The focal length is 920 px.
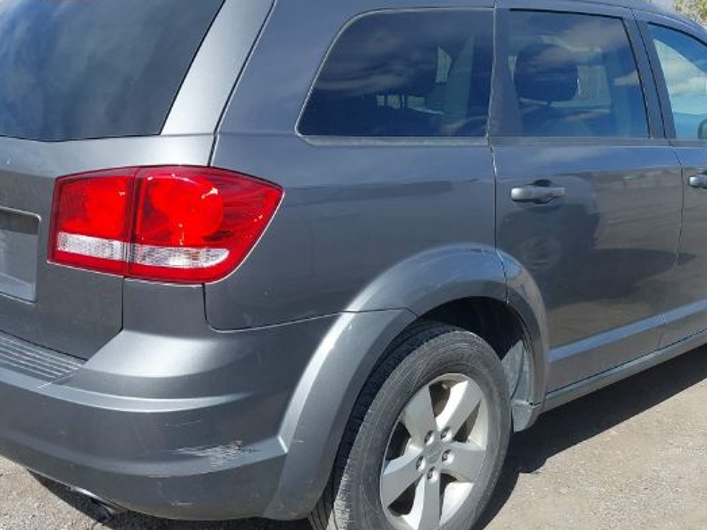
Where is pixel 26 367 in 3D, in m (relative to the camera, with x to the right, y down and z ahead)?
(-0.89, 0.28, 2.55)

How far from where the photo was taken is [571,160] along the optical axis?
3.33 metres

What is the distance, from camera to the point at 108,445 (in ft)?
7.82

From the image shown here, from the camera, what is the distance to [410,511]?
303 centimetres

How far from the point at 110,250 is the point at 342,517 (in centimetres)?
106

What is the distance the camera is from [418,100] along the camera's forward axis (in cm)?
291

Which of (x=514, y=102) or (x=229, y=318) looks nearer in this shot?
(x=229, y=318)

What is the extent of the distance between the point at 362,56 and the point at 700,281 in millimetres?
2229

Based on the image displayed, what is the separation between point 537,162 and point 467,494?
1.17 metres

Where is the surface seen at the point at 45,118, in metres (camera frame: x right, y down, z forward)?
(-0.85, -0.40, 2.59)

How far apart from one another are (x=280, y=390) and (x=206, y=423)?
0.73 ft

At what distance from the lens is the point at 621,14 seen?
383cm

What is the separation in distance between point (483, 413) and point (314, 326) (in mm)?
912

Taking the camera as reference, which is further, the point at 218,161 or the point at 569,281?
the point at 569,281

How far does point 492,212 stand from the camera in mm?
3000

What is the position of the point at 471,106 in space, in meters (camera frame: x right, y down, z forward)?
(0.39, -0.53, 3.08)

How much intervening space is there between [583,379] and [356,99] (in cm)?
159

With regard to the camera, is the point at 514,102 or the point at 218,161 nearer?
the point at 218,161

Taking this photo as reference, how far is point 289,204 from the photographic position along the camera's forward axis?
2.43 meters

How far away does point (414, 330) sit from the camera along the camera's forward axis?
112 inches

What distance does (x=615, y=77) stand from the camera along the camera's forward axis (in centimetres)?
375
